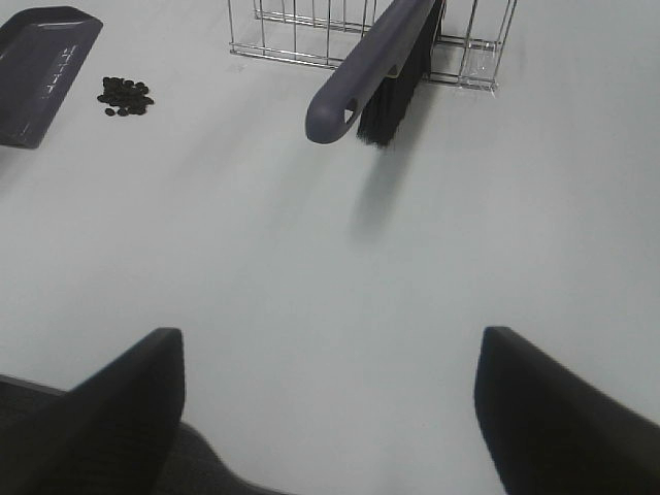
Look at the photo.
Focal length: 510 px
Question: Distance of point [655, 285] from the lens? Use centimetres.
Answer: Roughly 40.0 centimetres

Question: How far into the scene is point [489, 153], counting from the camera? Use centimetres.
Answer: Roughly 49.0 centimetres

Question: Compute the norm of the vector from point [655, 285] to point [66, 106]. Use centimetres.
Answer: Roughly 54.9 centimetres

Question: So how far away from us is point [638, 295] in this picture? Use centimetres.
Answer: Roughly 39.5 centimetres

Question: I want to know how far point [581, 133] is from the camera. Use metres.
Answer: Roughly 0.508 metres

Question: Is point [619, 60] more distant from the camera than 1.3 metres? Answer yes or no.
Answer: No

